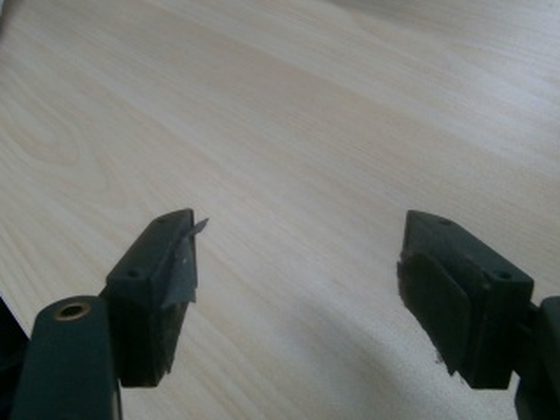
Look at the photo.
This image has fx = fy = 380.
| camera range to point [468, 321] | 2.9 inches |
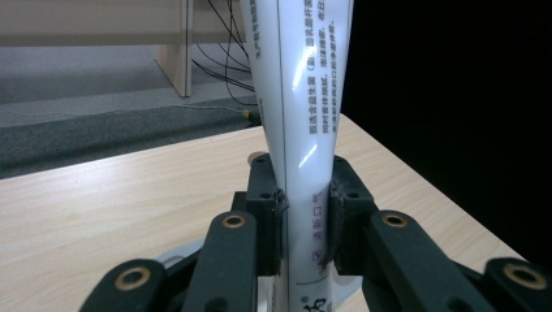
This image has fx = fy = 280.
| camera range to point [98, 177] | 14.0 inches |
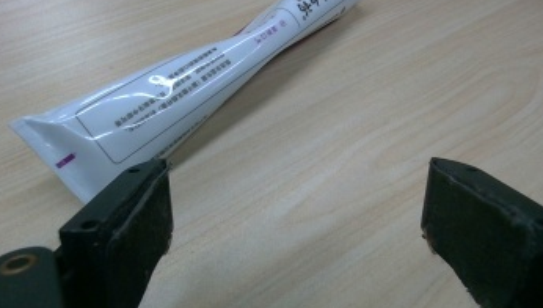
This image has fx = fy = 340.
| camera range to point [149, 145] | 5.2 inches |
